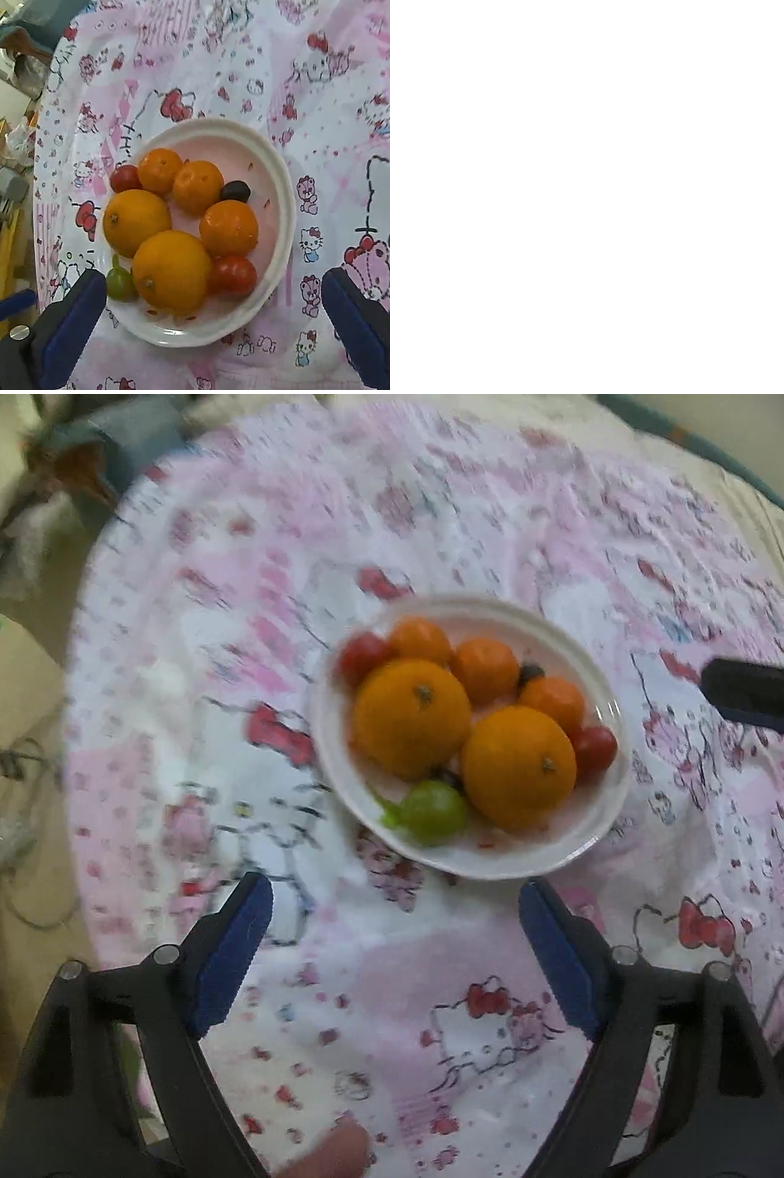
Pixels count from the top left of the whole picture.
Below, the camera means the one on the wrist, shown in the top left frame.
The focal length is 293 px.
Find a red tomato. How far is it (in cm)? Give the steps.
Pixel: (233, 276)
Edges: (211, 274), (257, 276)
Apparent span = sqrt((257 - 211)^2 + (276 - 274)^2) = 46 px
Real span ≈ 3.1 cm
Depth = focal length * real span / apparent span = 293 * 3.1 / 46 = 19.7 cm
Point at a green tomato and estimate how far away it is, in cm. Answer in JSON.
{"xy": [120, 283], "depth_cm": 23.0}
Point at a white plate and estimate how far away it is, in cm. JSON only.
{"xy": [282, 189], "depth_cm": 20.3}
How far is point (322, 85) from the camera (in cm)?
22.8
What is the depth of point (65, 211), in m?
0.313
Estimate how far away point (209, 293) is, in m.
0.202
